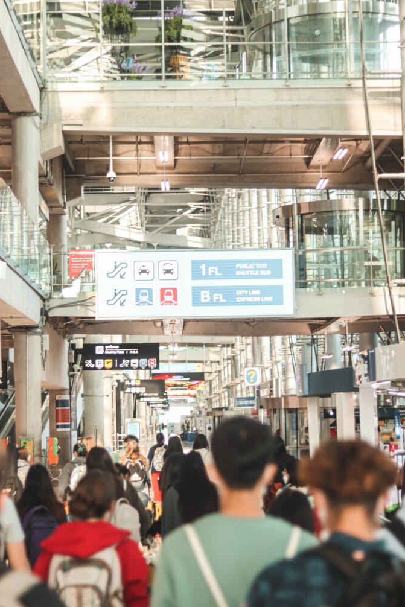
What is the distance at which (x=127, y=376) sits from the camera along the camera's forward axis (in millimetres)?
61812

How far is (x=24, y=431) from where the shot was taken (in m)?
20.3

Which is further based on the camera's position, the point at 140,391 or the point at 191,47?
the point at 140,391

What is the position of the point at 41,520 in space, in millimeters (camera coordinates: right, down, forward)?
(-1054, 1419, 6094)

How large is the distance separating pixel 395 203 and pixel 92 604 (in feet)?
68.1

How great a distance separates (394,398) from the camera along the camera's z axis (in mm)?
31281

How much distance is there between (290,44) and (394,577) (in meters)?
22.1

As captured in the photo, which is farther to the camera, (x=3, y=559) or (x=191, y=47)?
(x=191, y=47)

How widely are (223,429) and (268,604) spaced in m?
0.77

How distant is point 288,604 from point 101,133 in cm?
2061

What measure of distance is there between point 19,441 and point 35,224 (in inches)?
184

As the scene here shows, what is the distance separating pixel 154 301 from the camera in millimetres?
20859

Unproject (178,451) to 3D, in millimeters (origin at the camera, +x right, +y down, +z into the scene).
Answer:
(-296, 1858, 11734)

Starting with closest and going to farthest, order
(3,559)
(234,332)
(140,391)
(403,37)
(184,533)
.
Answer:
1. (184,533)
2. (3,559)
3. (403,37)
4. (234,332)
5. (140,391)

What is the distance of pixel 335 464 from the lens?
110 inches

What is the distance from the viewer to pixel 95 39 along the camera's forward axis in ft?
81.7

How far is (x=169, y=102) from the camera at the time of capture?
22297mm

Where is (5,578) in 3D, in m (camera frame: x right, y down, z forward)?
(-0.57, 0.80, 2.72)

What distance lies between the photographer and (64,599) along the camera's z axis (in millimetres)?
3930

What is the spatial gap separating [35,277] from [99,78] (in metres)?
5.83

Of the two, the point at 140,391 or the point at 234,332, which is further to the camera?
the point at 140,391

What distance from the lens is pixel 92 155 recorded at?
2534cm

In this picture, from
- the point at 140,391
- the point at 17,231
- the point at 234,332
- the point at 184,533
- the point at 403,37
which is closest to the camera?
the point at 184,533
